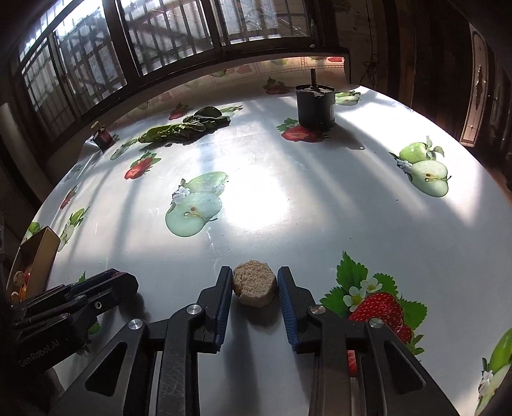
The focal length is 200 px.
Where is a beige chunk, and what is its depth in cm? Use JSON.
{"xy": [255, 285], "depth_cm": 10.6}
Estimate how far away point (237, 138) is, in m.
0.266
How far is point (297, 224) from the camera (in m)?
0.152
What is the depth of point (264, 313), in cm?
11.4
